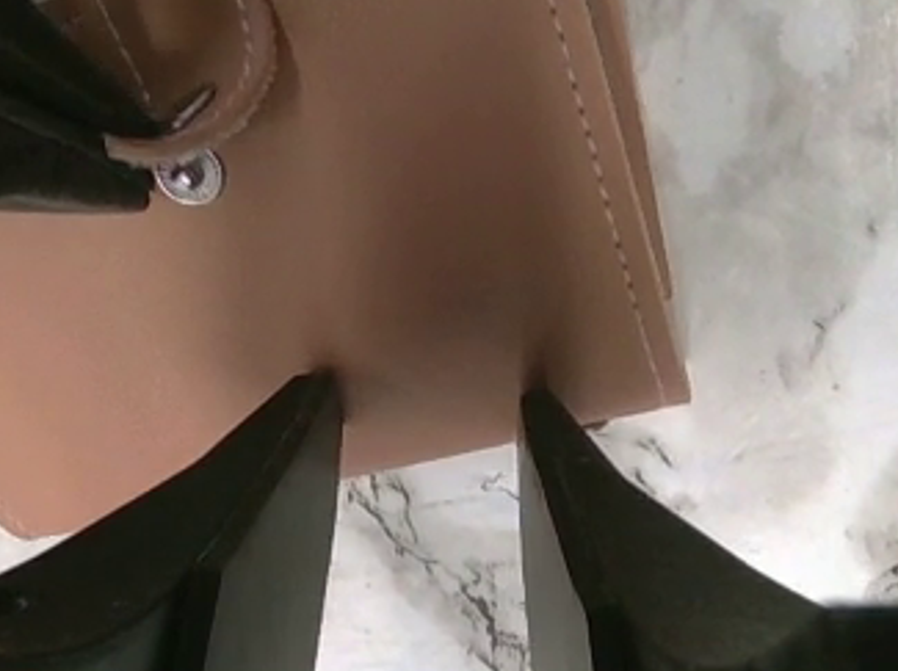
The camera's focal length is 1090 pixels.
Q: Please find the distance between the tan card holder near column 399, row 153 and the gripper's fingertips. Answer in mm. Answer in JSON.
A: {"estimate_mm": 39}
